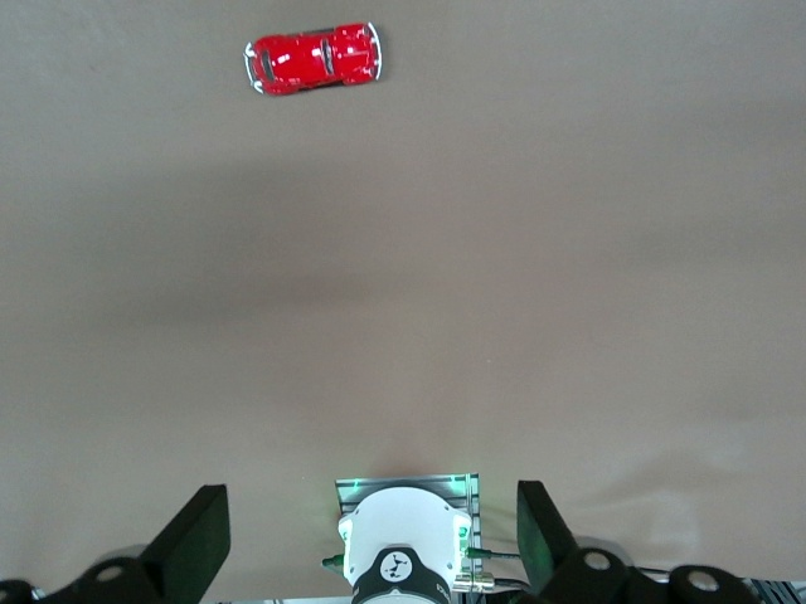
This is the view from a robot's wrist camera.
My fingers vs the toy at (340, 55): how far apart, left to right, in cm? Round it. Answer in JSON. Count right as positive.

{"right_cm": -5}

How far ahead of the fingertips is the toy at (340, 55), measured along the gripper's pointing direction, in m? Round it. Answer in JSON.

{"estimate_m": 0.27}

